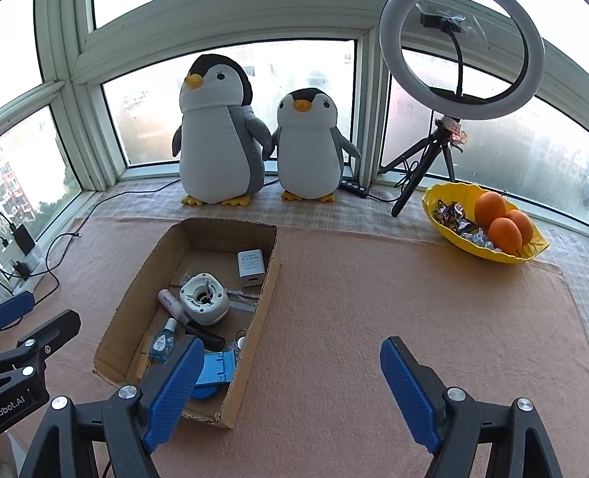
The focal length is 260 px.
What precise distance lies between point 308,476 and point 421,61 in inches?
25.95

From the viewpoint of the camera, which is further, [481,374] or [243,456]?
[481,374]

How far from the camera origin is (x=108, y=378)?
21.1cm

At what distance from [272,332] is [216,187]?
309 millimetres

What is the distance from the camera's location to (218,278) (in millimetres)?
366

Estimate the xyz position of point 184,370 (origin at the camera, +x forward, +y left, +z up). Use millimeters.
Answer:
(85, 42, -49)

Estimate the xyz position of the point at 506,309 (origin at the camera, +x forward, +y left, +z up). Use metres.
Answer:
(0.309, -0.340, -0.100)

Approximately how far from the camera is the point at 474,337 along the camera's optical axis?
0.283 metres

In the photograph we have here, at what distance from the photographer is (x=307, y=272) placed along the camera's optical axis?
379 mm

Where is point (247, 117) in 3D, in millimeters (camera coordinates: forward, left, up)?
(443, 84, 225)

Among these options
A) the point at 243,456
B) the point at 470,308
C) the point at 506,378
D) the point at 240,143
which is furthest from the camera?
the point at 240,143

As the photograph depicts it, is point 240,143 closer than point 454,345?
No

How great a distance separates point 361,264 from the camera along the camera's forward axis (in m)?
0.390

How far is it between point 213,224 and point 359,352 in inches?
10.65

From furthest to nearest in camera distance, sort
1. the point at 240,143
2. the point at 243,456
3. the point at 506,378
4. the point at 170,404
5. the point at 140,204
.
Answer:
the point at 140,204, the point at 240,143, the point at 506,378, the point at 243,456, the point at 170,404

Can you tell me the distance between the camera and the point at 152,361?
10.52 inches

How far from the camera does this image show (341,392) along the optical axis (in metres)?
0.250

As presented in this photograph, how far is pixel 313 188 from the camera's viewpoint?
0.492 m

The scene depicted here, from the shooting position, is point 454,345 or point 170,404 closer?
point 170,404

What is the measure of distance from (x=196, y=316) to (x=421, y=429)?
27.2 centimetres

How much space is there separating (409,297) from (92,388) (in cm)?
46.3

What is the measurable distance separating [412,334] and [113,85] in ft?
2.761

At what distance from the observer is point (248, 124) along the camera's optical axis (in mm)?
447
